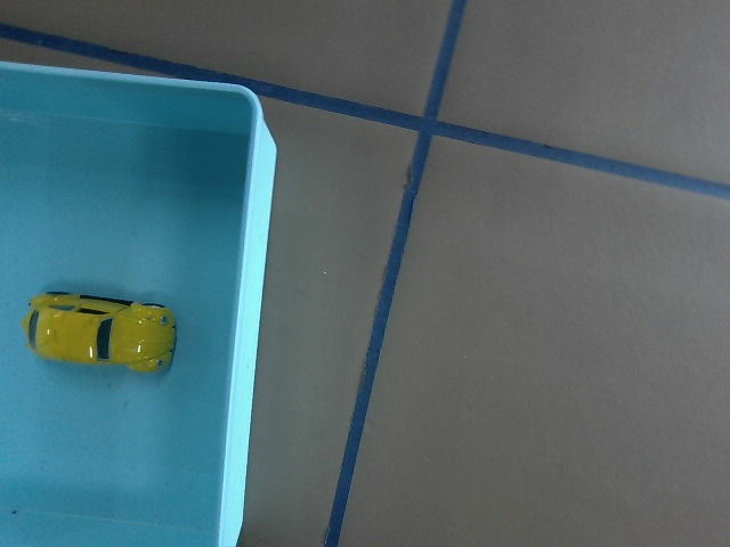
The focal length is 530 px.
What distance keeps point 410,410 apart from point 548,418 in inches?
4.06

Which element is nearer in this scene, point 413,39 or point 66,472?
point 413,39

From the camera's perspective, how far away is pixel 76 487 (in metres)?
0.405

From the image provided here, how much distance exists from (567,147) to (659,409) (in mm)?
206

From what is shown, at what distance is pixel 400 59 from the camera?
0.374 m

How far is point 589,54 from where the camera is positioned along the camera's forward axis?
1.216ft

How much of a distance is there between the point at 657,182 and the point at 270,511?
1.234 ft

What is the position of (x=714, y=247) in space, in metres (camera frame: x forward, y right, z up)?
(0.380, 0.252, 0.017)

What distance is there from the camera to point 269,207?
37.7cm

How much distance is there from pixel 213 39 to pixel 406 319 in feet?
0.804

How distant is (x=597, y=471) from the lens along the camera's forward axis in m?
0.396

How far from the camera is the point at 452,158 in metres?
0.379

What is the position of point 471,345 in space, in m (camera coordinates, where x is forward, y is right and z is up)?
(0.390, 0.078, -0.055)

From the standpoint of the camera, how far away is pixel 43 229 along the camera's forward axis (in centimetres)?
38.9

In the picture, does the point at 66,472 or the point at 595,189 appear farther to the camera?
the point at 66,472

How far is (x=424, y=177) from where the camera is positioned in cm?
38.1

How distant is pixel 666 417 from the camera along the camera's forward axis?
392 mm

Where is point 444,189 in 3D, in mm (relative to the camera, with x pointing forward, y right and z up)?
(381, 56, 59)

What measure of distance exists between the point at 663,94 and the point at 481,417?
267 mm

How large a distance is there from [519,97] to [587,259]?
126 millimetres
